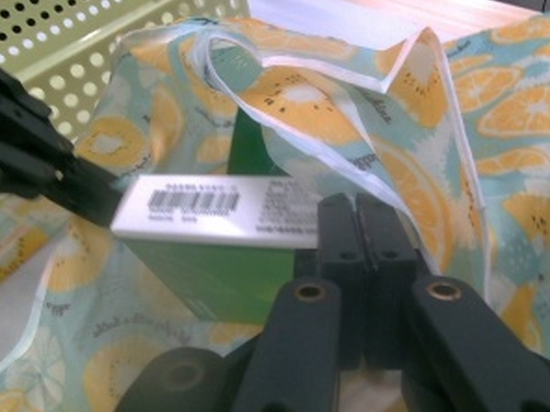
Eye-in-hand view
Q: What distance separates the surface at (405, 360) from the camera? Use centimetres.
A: 7.4 centimetres
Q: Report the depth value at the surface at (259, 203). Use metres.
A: 0.140 metres
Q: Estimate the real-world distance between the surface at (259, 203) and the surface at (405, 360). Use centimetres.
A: 7.8 centimetres
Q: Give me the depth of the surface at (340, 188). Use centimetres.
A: 11.4 centimetres
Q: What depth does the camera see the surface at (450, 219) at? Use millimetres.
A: 132 millimetres
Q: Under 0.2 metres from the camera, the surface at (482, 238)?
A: yes
